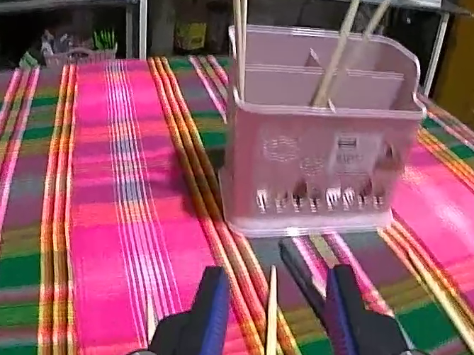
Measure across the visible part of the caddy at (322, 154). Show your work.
Physical size ~ 17.3 cm
Opposite edges: (314, 28), (327, 231)
Apparent size = sqrt((327 - 314)**2 + (231 - 28)**2) = 203 px
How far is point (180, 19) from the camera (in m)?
1.471
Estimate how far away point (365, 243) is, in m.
0.351
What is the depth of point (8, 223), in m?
0.309
